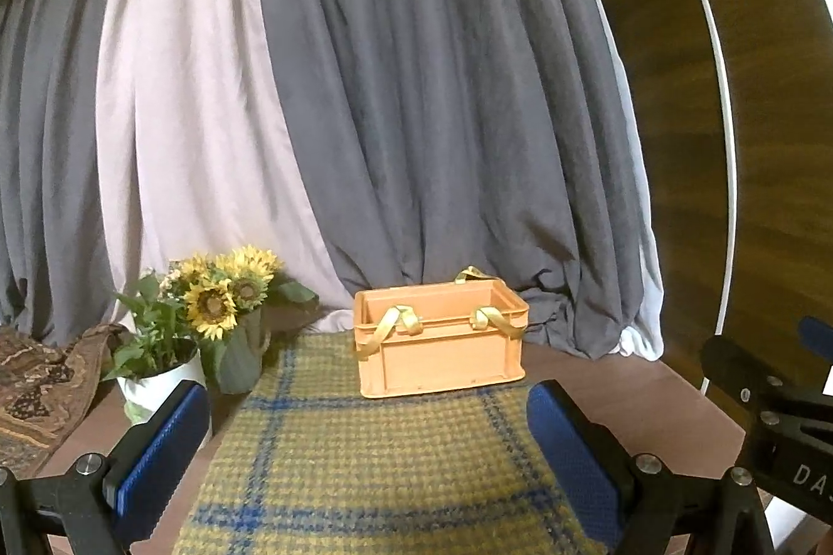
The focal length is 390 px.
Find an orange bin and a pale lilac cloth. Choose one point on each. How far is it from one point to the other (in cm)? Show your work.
Orange bin: pixel (440, 337), depth ~ 60.6 cm
Pale lilac cloth: pixel (196, 162), depth ~ 71.7 cm
Gap across the image ~ 57.5 cm
Depth gap = 71.7 - 60.6 = 11.1 cm
Distance = sqrt(gap across the image**2 + depth gap**2) = sqrt(57.5**2 + 11.1**2) = 58.6 cm
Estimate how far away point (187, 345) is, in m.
0.548
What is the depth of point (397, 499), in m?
0.406
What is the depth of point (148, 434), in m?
0.076
